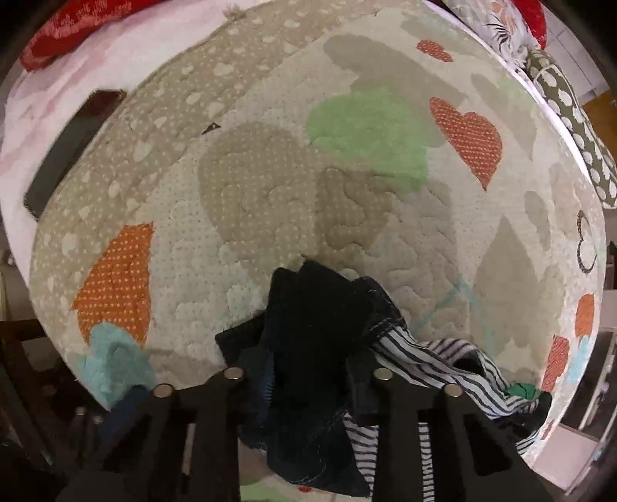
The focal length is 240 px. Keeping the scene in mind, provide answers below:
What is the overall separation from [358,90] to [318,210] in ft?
0.370

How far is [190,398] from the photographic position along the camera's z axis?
0.208 feet

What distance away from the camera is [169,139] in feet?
0.445

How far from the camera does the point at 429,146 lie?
0.494ft

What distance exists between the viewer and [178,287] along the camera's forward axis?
0.427 feet

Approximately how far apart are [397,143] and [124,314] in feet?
0.741

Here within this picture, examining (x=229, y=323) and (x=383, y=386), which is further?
(x=229, y=323)

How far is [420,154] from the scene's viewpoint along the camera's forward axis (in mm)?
149

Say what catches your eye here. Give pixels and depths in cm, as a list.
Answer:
- pants (316, 347): 10.7 cm
- patchwork quilt (270, 174): 14.0 cm

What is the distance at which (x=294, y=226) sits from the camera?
0.139m

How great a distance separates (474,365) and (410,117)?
190 mm

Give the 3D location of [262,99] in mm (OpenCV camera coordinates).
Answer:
(-32, -124, 143)

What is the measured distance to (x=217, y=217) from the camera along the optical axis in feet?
0.446

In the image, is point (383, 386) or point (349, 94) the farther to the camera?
point (349, 94)

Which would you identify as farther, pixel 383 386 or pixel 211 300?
pixel 211 300

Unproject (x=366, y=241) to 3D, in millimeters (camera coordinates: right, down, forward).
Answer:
(38, -15, 142)

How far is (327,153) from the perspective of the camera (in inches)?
5.66

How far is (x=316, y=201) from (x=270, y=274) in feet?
0.171
